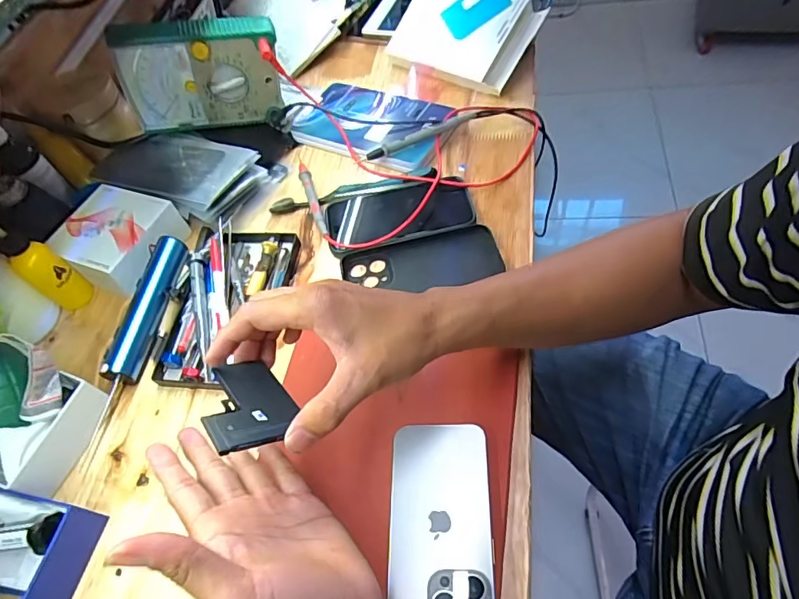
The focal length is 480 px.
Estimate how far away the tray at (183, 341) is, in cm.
45.8
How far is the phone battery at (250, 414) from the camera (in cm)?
29.6
